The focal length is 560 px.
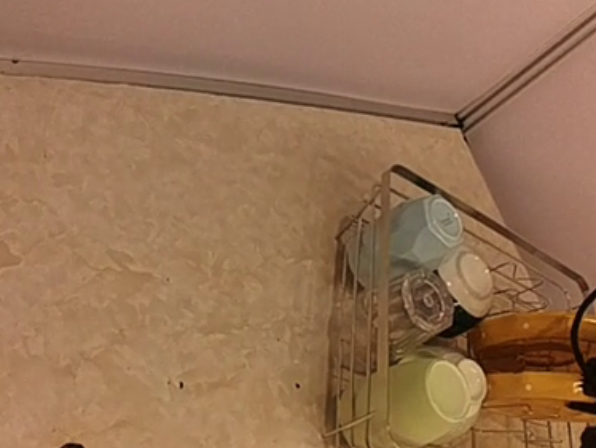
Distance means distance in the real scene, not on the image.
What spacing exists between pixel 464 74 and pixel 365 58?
0.228m

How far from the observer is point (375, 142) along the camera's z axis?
792 mm

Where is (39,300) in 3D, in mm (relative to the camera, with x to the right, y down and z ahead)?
(-209, 63, 421)

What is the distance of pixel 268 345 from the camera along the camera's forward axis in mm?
531

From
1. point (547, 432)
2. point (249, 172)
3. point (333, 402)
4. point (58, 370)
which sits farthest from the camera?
point (547, 432)

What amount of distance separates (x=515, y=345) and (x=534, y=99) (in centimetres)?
54.1

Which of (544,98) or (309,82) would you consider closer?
(309,82)

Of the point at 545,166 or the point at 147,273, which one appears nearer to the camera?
the point at 147,273

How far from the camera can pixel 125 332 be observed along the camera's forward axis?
17.86 inches

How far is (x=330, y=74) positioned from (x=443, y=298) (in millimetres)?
377

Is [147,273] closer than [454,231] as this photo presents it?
Yes

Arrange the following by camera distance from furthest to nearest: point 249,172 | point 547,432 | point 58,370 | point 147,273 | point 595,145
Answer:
point 595,145, point 547,432, point 249,172, point 147,273, point 58,370

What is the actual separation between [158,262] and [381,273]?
0.204 meters

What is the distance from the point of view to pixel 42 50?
0.533 metres

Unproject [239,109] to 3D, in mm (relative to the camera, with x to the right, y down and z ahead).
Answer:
(-70, -137, 664)

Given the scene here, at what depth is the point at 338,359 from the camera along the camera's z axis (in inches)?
22.46

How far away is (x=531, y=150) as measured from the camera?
942mm

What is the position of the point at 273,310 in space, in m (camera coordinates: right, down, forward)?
(-0.025, 0.085, 0.555)

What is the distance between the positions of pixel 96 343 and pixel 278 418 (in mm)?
177

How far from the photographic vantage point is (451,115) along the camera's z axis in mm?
1014

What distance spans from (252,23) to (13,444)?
493 millimetres

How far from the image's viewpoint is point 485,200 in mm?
898

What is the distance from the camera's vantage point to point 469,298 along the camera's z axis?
0.602 m
